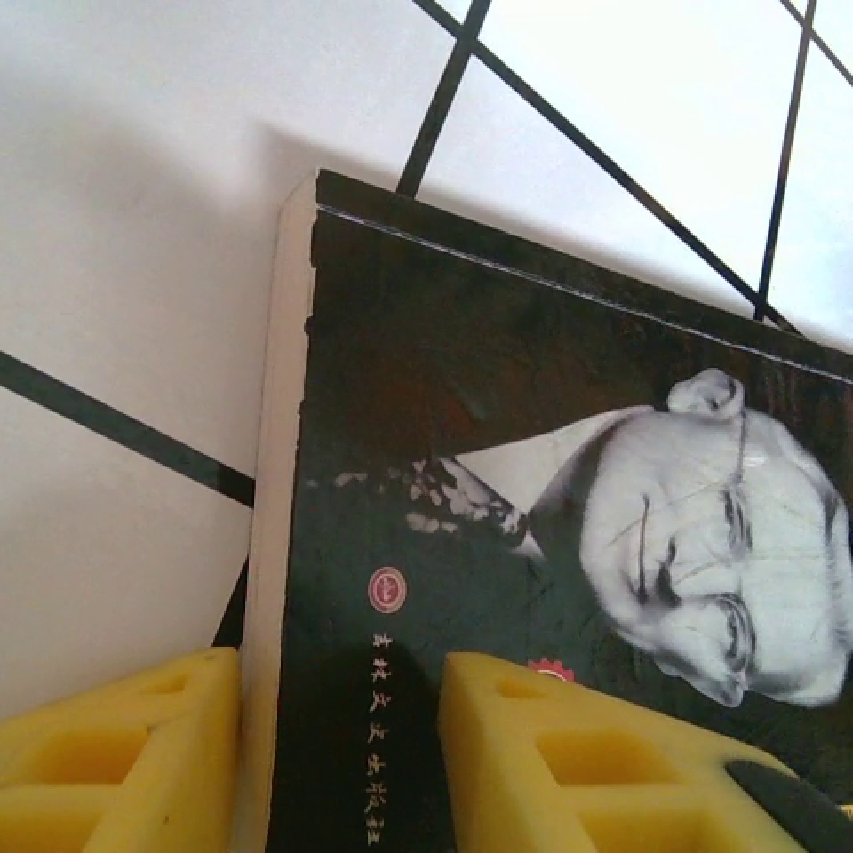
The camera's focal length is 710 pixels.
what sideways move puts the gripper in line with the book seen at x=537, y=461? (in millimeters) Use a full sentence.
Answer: Centering the tool tip on the book seen at x=537, y=461 calls for a sideways translation of 31 millimeters right.
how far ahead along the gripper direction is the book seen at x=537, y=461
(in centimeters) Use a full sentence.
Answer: Along where the gripper points, the separation between its tips and the book seen at x=537, y=461 is 3 centimeters.
